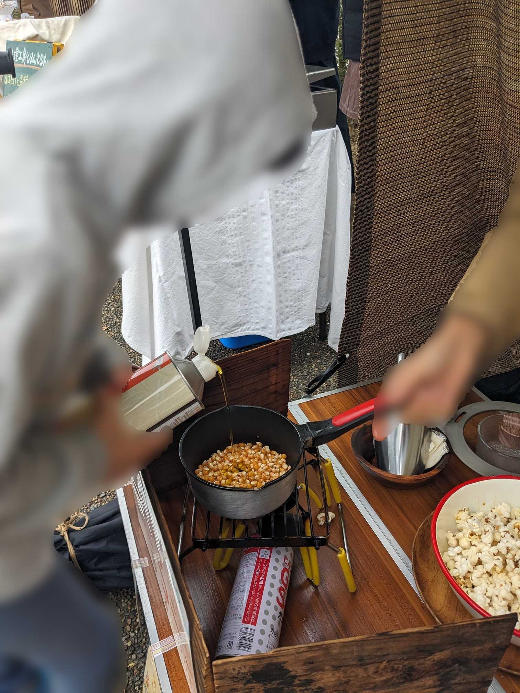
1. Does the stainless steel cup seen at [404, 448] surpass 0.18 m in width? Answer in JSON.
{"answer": false}
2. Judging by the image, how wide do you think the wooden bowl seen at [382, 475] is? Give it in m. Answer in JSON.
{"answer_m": 0.133}
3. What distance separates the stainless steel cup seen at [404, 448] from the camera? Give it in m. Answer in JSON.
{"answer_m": 1.035}
